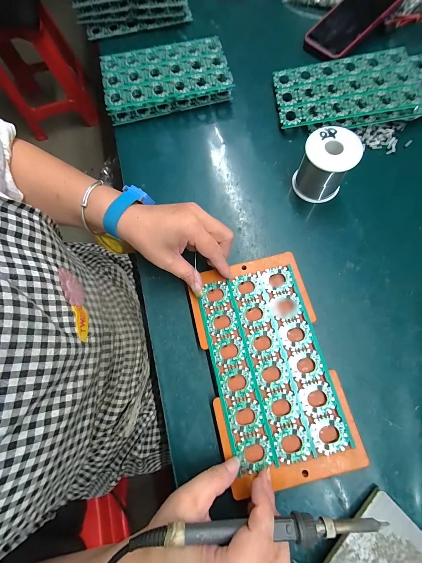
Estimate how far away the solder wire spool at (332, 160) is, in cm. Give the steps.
Opposite edges: (349, 129), (300, 198)
Actual span ≈ 11.3 cm
Span in the image = √((349 − 300)² + (198 − 129)²) = 85 px
Focal length ≈ 240 px
Depth = focal length × actual span / span in the image = 240 × 11.3 / 85 = 31.9 cm
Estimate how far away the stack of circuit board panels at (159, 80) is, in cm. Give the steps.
Opposite edges: (103, 96), (231, 72)
Actual span ≈ 21.6 cm
Span in the image = √((231 − 103)² + (96 − 72)²) = 130 px
Depth = focal length × actual span / span in the image = 240 × 21.6 / 130 = 39.9 cm
